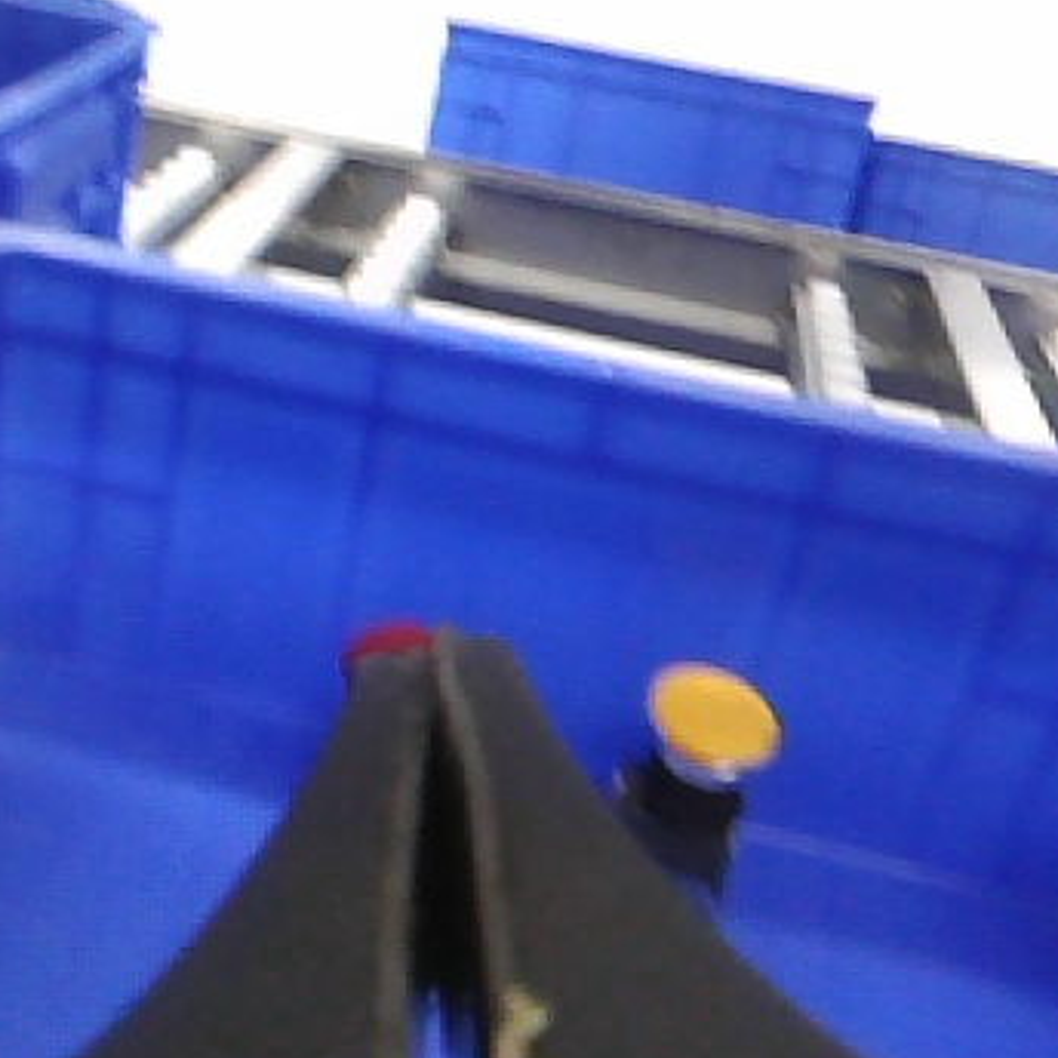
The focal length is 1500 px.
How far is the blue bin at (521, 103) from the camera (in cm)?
108.2
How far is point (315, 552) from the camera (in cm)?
47.6
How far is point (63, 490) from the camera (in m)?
0.486
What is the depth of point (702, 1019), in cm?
6.8
